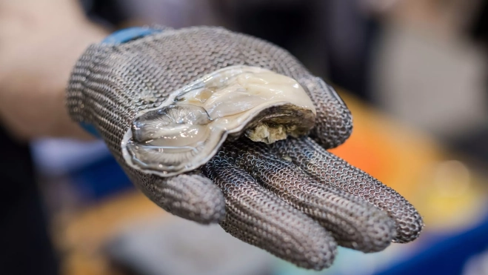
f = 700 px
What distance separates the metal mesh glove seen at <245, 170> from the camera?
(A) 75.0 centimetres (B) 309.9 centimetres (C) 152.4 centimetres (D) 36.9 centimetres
D
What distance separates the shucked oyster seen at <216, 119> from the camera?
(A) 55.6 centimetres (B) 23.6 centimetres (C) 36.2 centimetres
C
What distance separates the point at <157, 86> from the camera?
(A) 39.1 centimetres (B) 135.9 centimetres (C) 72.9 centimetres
A
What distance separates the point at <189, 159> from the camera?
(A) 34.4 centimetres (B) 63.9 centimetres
A
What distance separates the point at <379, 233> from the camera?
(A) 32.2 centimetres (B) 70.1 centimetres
A
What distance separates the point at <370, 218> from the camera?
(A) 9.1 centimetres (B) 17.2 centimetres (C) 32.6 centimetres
C
